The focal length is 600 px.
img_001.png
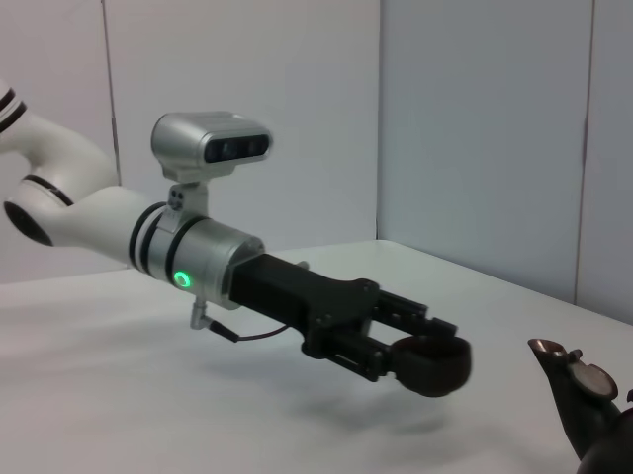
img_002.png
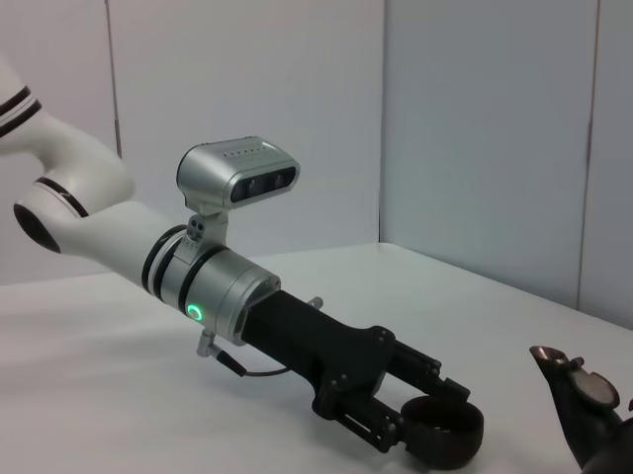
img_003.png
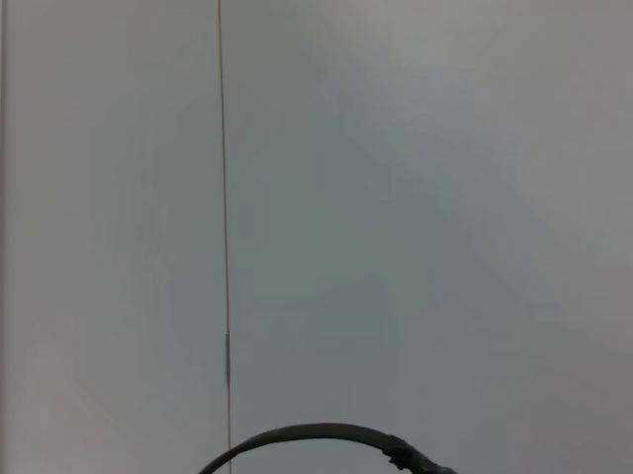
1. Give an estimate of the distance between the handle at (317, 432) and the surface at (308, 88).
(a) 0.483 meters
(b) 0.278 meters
b
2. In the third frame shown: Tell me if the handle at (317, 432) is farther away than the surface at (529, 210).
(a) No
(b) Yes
b
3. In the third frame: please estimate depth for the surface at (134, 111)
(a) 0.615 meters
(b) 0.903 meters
a
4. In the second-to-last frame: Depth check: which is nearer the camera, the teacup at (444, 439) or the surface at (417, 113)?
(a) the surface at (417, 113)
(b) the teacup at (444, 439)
b
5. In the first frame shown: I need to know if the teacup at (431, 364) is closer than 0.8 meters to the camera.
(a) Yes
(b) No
a
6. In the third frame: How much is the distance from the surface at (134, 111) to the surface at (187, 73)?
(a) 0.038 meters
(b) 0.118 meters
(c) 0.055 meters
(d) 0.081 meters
d
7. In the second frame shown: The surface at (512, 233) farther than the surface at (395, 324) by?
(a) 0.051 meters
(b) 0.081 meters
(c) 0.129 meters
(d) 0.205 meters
c
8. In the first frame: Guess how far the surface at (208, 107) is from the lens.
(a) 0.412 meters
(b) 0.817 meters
b
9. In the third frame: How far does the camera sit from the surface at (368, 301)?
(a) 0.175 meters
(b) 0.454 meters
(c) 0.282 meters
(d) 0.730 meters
b
